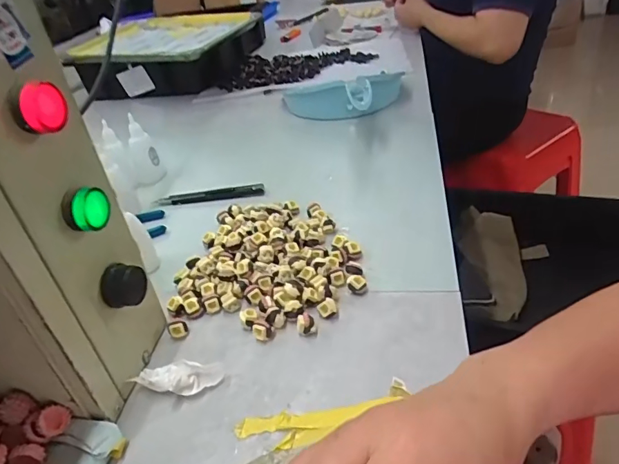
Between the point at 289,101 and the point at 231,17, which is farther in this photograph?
the point at 231,17

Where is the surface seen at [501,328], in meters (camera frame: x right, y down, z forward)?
(0.255, 0.128, 0.628)

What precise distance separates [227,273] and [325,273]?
8.9cm

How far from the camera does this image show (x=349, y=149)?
2.236 feet

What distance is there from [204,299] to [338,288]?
11.9 cm

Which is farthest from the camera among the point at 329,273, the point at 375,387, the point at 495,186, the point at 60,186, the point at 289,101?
the point at 495,186

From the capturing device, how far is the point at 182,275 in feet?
1.48

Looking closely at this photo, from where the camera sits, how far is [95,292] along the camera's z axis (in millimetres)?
325

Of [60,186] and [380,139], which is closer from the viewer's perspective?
[60,186]

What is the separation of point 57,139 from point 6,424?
18.8 centimetres

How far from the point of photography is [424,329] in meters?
0.37

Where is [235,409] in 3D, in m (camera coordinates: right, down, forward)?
(-0.052, 0.126, 0.335)

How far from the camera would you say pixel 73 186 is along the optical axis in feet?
0.98

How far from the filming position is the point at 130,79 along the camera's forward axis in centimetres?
96.6

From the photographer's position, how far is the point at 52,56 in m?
0.28

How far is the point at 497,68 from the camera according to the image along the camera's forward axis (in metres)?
1.00

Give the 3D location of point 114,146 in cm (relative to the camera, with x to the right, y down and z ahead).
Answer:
(-25.2, -11.0, 61.4)

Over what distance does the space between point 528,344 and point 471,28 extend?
743 mm

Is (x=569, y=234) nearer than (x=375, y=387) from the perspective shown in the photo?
No

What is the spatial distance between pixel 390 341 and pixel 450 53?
0.79 meters

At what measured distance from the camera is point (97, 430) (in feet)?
1.04

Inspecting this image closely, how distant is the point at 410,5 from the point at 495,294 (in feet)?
2.11

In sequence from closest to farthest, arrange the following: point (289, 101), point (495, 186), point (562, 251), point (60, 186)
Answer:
1. point (60, 186)
2. point (289, 101)
3. point (562, 251)
4. point (495, 186)
